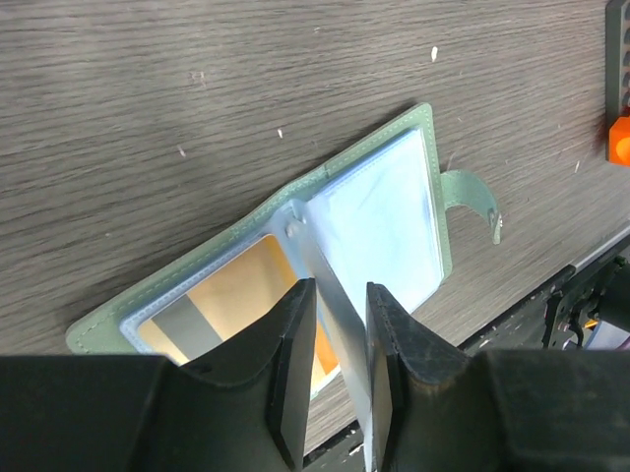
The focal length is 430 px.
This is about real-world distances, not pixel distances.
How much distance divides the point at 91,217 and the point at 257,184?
53mm

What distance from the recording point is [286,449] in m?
0.075

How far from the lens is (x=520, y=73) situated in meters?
0.218

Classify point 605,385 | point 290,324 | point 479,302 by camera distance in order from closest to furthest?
point 605,385
point 290,324
point 479,302

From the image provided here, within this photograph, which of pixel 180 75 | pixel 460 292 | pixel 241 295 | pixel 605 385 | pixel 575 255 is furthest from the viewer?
pixel 575 255

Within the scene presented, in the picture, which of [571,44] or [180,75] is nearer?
[180,75]

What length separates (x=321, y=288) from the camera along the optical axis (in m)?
0.170

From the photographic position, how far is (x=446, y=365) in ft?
0.241

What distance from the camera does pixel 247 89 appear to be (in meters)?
0.138

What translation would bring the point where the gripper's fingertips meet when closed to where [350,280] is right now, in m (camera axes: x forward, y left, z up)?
(0.039, -0.008, -0.001)

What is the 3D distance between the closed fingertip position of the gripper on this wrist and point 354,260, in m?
0.038

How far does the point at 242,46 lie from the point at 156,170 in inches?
1.82

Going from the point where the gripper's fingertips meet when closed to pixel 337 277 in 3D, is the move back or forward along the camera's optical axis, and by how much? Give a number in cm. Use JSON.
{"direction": "forward", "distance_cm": 2.2}

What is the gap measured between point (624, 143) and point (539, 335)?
0.180 m

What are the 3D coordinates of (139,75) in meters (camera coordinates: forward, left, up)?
(0.120, 0.048, 0.044)

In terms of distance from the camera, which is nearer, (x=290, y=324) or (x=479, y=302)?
(x=290, y=324)

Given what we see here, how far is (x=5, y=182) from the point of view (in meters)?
0.112

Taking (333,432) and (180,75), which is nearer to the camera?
(180,75)

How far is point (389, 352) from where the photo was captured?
8.1 cm

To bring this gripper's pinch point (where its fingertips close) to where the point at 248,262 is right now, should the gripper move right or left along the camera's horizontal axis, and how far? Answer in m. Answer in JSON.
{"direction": "left", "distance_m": 0.032}

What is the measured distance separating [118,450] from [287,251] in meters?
0.134

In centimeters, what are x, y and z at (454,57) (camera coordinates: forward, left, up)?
(18.6, -6.3, 8.0)

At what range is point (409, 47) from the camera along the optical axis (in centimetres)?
16.9

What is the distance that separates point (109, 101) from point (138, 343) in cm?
7.6

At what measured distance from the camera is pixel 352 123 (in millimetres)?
167

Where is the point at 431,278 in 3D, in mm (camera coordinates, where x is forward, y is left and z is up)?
(228, -64, -23)

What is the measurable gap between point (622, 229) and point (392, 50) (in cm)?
37.9
